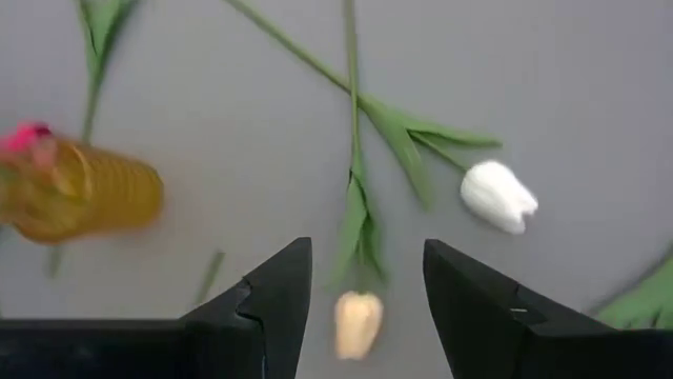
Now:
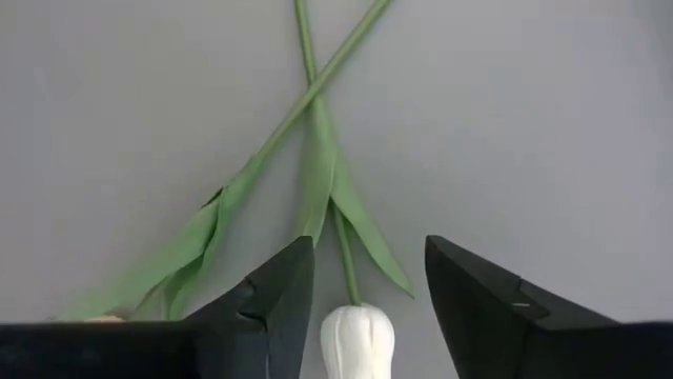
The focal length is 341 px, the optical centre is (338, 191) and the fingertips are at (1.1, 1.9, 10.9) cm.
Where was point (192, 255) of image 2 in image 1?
[362, 215]
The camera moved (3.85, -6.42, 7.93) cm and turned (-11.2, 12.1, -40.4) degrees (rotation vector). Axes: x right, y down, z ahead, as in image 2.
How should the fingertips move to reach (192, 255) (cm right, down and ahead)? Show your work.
In image 1: (362, 215)
Lens distortion: small
Corrected for the turn = (362, 215) rotated by (11.2, -12.1, 40.4) degrees = (297, 138)
Shift in y = 138 - 255 = -117 px
Pixels from centre = 138 - 191 = -53 px
Depth = (focal length · move down - pixels from centre · move ahead) / shift = (341 · (-6.42) - (-53) · 7.93) / (-117) = (-2189.22 - (-420.29)) / (-117) = -1768.93 / (-117) = 15.1 cm
Right of the camera = (x - centre x) · depth / focal length = (192 - 338) · 15.1 / 341 = -6.5 cm
Down from the camera = (y - centre y) · depth / focal length = (255 - 191) · 15.1 / 341 = 2.8 cm
Offset = (right, down, depth) - fingertips = (-6.5, 2.8, 15.1) - (1.1, 1.9, 10.9) = (-7.6, 0.9, 4.2) cm
Would closing now pinch that exact spot? no
